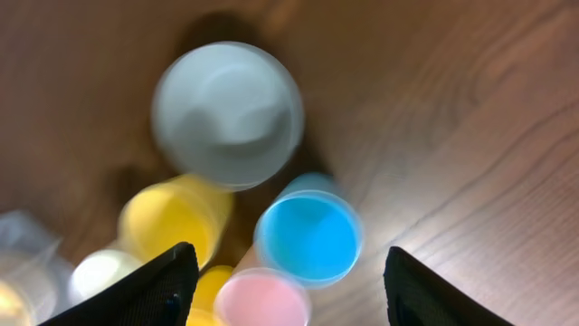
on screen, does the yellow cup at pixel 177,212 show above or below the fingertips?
above

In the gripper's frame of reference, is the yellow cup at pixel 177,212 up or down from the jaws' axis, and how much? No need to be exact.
down 0.06m

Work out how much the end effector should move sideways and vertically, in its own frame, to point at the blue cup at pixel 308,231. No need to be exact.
right 0.02m, down 0.08m

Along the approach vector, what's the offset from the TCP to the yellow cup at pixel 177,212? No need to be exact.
approximately 0.12m

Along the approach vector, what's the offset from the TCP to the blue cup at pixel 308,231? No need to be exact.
approximately 0.12m

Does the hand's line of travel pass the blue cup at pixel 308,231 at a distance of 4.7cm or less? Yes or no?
no

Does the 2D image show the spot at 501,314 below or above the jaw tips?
below

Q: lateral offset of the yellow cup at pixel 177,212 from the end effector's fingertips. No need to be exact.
left 0.09m

